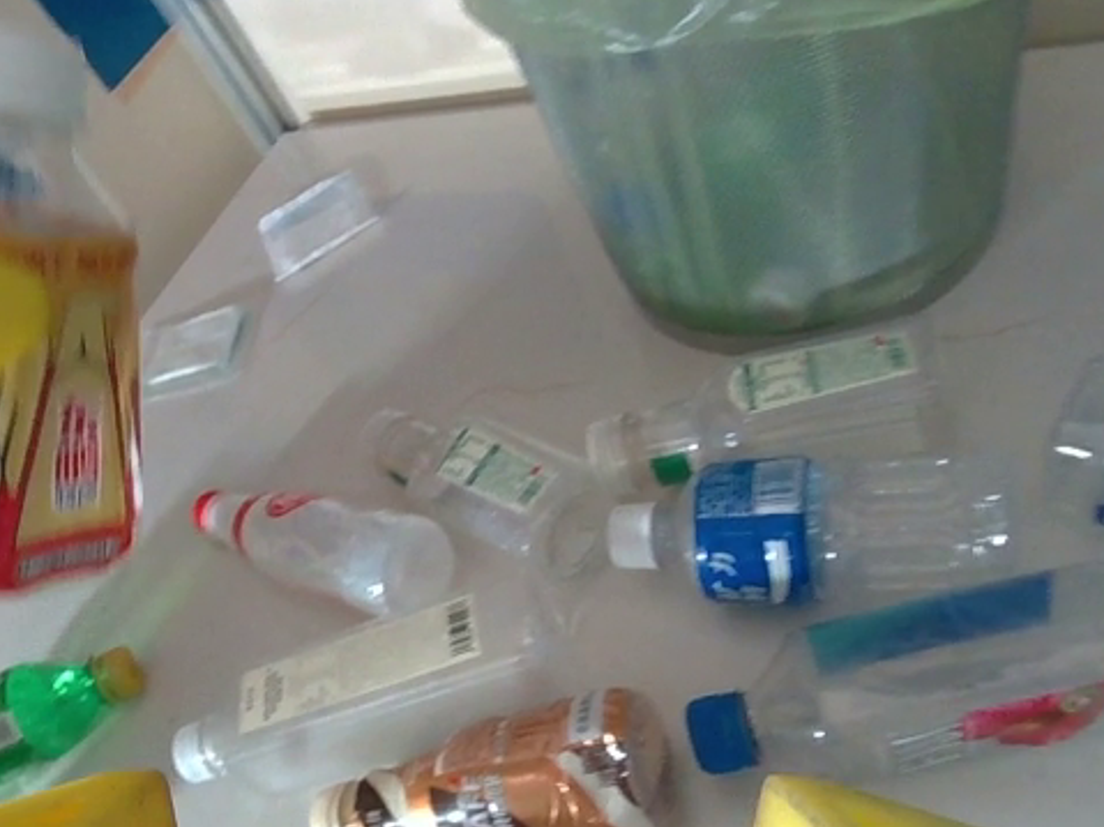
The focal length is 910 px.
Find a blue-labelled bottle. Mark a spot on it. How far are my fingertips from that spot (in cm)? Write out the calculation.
Where the fingertips would meet: pixel (464, 819), depth ≈ 9.4 cm
Blue-labelled bottle: pixel (803, 521), depth ≈ 36.2 cm
Ahead = object depth − fingertip depth = 36.2 − 9.4 = 26.8 cm
Right of the fingertips ≈ 13.9 cm
Down from the fingertips ≈ -2.3 cm
Distance = √(ahead² + right² + down²) = √(26.8² + 13.9² + (-2.3)²) = 30.3 cm
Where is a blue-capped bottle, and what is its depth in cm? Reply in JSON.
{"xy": [941, 680], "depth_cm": 32.1}
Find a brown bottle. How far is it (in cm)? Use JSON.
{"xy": [492, 798], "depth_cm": 35.6}
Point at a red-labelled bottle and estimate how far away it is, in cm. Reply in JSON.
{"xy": [8, 436], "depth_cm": 20.9}
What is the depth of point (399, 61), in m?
0.821
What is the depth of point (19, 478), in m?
0.214
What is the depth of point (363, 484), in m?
0.571
